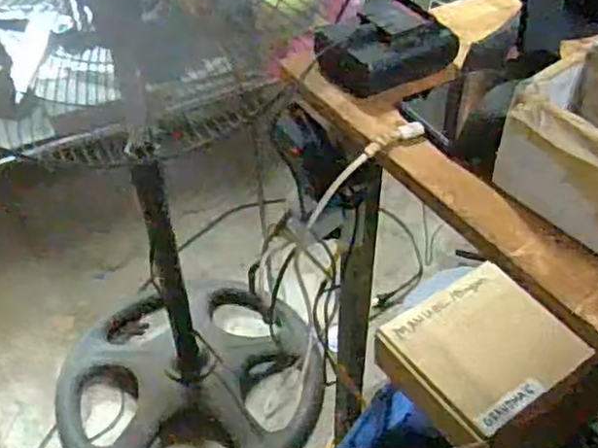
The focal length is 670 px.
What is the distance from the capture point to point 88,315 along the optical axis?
56.03 inches

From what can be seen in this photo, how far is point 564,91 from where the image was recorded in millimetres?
457

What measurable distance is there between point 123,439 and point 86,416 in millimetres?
91

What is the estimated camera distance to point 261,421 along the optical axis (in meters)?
1.226

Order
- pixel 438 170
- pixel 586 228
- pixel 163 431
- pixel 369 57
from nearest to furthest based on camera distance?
pixel 586 228, pixel 438 170, pixel 369 57, pixel 163 431

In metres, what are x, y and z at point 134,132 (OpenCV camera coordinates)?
(-0.377, -0.209, 1.633)

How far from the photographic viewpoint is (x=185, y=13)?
5.533 ft

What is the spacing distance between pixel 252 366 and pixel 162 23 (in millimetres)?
878

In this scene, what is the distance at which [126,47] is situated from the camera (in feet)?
5.340

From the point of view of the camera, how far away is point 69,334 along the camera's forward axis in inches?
55.64

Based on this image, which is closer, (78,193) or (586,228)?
(586,228)

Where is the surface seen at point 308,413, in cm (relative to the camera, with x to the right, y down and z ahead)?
(1.8, 35.4, 123.2)

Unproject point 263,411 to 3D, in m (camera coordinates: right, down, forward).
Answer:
(-0.066, 0.348, 1.232)

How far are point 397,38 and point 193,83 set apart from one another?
1.158 meters

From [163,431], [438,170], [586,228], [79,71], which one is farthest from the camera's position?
[79,71]

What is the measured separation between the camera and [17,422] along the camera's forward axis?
1271mm

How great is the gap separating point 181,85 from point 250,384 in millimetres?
751

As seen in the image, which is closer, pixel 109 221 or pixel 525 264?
pixel 525 264

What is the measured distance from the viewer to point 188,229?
1.865 metres

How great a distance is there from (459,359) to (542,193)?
462 mm

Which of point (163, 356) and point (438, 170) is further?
point (163, 356)

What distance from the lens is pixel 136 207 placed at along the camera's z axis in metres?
1.633

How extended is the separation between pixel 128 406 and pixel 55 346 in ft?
0.780
